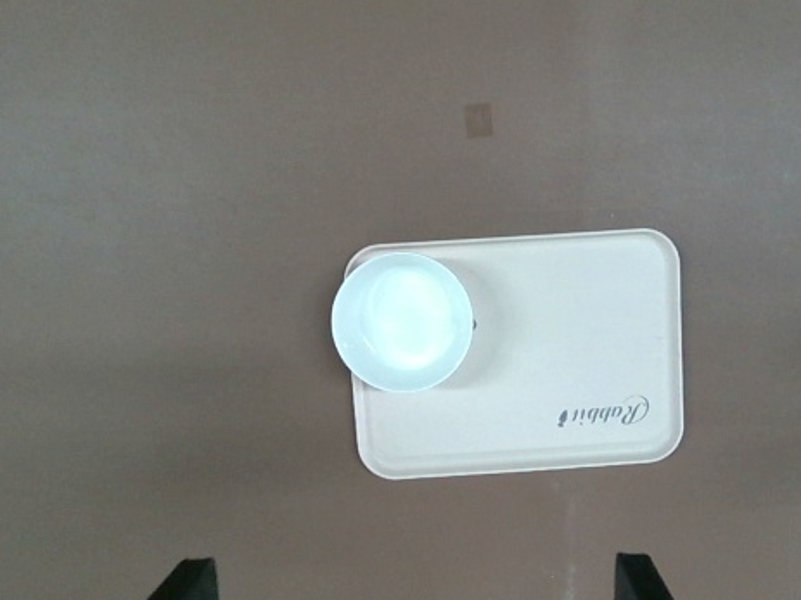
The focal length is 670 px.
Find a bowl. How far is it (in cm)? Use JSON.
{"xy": [402, 322], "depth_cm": 60.4}
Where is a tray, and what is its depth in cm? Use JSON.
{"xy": [578, 343], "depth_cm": 62.5}
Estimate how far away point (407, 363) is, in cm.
60.7
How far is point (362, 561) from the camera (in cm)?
64.6
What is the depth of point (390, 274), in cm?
59.3
